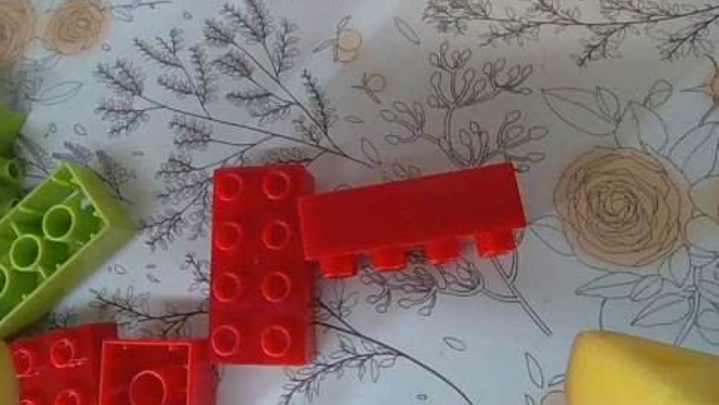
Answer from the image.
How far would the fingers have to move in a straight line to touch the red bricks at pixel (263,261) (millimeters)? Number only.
92
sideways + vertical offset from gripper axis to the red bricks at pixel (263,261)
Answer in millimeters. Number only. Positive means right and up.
[-7, -40]
